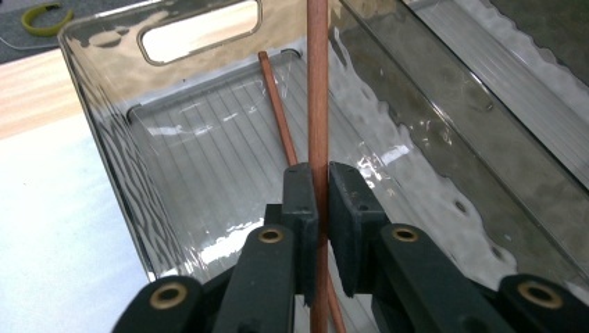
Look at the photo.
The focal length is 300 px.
Q: Estimate depth: the surface at (232, 138). No need to be exact.
A: 22 centimeters
Q: Is the surface at (336, 219) nearer to the point the photo was taken from than the surface at (177, 237)?
A: yes
Q: What is the depth value of the chopstick at (317, 83)? No need to be exact.
A: 9 centimeters
Q: dist the surface at (191, 217) to the chopstick at (317, 83)? No need to be exact.
A: 14 centimeters
